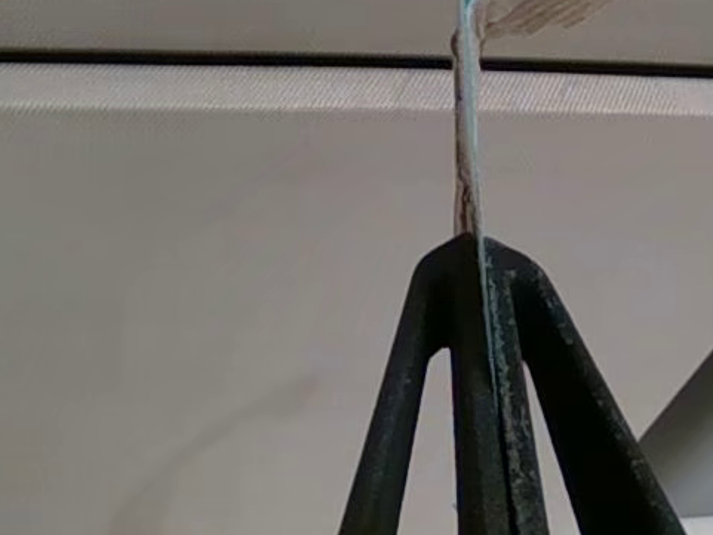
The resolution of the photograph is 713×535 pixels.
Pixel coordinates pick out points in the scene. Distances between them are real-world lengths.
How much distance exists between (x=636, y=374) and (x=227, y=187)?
0.23 metres

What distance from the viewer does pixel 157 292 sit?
1.051 ft

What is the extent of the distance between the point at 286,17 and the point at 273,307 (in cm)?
11.8

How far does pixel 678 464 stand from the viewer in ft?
2.23

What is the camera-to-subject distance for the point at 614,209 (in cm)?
31.7

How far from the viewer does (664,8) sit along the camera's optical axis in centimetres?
27.1

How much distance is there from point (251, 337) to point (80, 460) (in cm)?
12.5

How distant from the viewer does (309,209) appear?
11.53 inches

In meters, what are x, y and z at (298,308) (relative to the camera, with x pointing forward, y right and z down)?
(0.340, -0.021, 0.015)

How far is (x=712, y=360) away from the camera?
60.3 centimetres

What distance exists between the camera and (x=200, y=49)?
0.26m

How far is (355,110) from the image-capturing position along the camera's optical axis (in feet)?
0.87

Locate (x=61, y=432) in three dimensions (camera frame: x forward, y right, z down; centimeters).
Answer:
(39.9, -12.2, 6.8)

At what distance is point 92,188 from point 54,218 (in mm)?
18

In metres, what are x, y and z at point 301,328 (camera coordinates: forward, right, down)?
(0.353, -0.020, 0.022)

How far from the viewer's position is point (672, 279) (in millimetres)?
361
